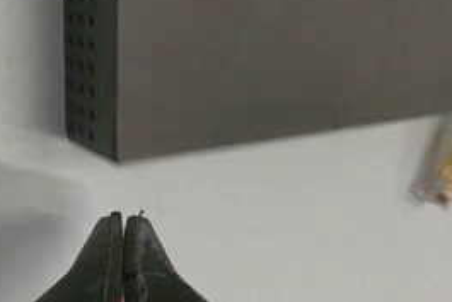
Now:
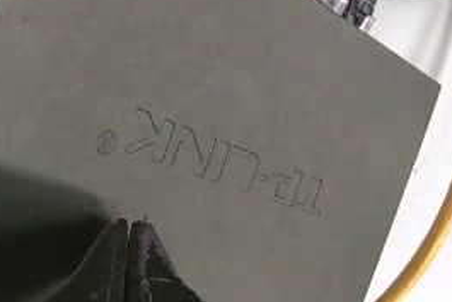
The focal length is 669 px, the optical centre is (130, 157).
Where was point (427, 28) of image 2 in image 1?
out of view
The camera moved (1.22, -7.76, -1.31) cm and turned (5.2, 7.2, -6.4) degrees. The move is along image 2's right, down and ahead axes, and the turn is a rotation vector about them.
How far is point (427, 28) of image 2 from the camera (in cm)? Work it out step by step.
Match in image 1: out of view, so can't triangulate
Depth by eye ≈ 25.5 cm
